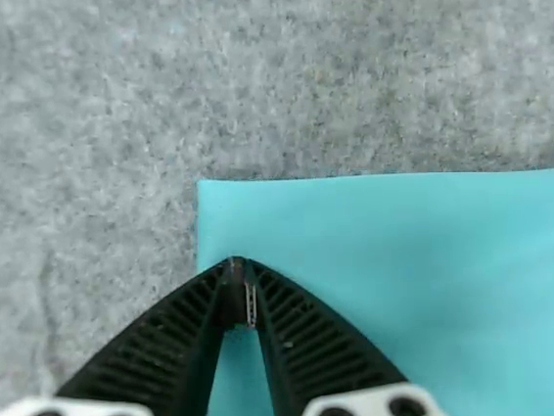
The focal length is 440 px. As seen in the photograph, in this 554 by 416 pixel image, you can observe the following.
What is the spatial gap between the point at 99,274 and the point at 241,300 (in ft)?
0.13

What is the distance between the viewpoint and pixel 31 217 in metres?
0.12

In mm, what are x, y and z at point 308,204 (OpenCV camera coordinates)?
(9, -1, 131)

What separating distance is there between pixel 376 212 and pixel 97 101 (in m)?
0.09

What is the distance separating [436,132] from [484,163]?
0.062 feet

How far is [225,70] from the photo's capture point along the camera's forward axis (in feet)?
0.42

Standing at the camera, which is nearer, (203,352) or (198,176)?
(203,352)

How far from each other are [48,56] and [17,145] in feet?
0.08

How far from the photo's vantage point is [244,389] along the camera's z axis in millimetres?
128

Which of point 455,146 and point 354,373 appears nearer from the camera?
point 354,373

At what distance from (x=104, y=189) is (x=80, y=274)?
2.5cm

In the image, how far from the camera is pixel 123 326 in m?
0.13

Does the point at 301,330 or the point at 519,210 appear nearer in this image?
the point at 301,330

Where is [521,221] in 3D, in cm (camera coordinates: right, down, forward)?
(7.3, 0.4, 13.8)

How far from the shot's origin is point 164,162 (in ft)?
0.41

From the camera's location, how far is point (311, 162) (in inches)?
5.24

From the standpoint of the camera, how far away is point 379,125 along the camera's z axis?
13.4cm

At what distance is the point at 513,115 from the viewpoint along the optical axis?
142 mm

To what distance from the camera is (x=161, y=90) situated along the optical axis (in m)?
0.12

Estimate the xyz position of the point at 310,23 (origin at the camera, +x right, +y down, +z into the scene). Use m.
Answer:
(0.010, -0.054, 0.129)
